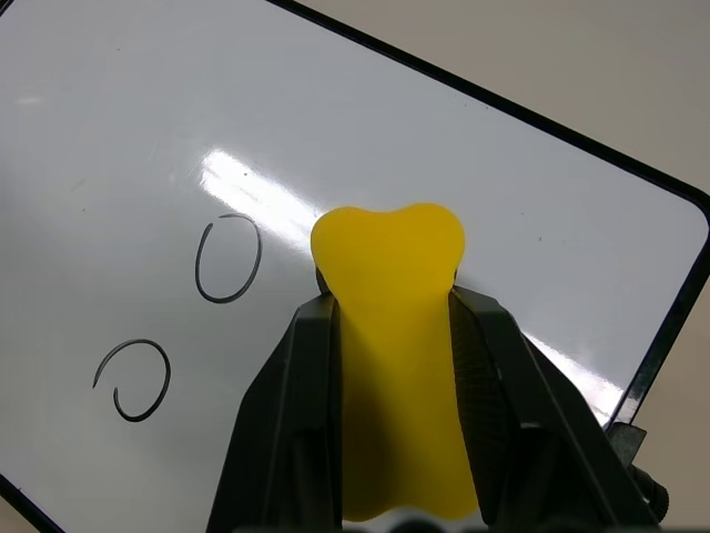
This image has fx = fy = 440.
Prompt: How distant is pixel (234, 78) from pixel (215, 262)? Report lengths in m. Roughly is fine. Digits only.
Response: 0.07

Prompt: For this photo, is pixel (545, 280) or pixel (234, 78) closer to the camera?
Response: pixel (545, 280)

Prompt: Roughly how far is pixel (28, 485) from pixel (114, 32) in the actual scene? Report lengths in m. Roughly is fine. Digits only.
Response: 0.17

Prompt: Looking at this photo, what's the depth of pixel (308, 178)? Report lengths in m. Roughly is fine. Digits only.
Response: 0.16

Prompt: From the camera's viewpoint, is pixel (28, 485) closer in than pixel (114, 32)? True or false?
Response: true

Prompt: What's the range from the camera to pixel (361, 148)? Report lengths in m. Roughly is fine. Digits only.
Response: 0.16

